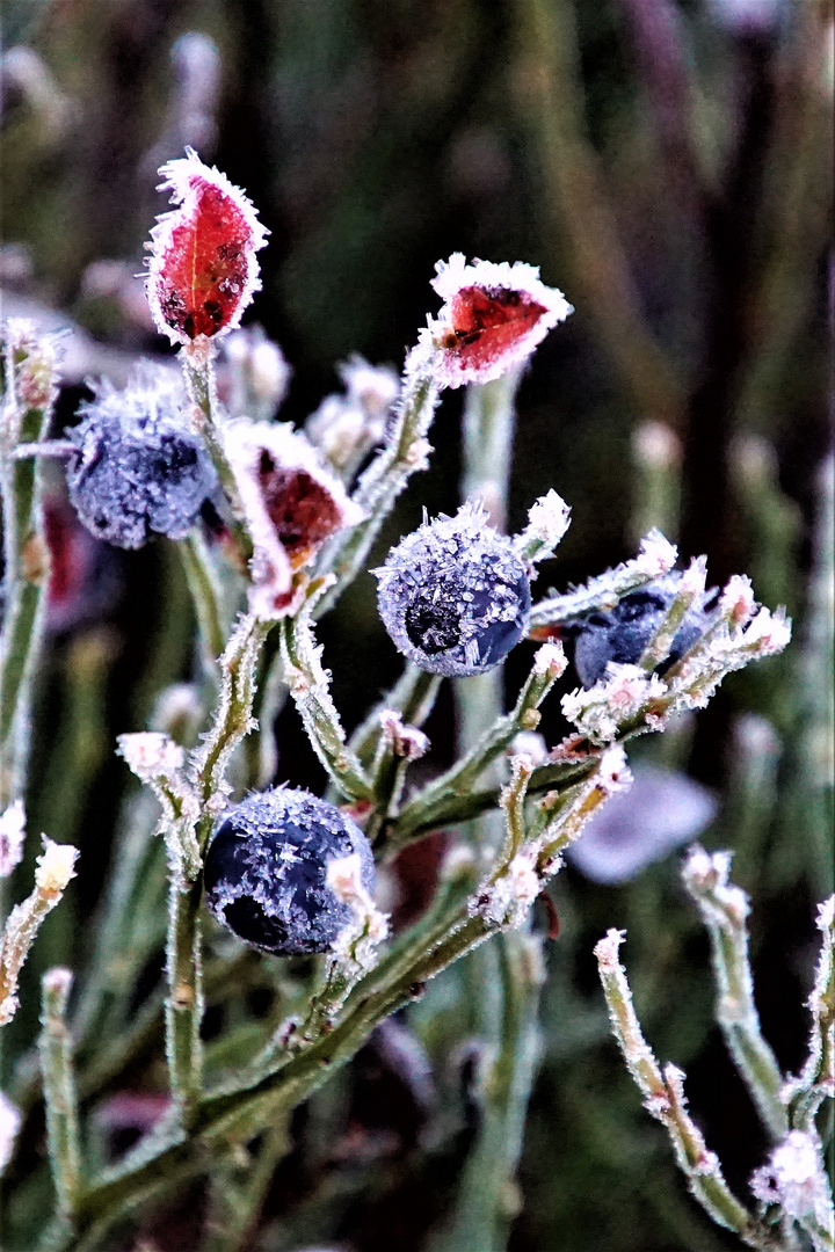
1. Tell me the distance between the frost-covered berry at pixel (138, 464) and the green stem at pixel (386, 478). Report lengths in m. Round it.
approx. 0.01 m
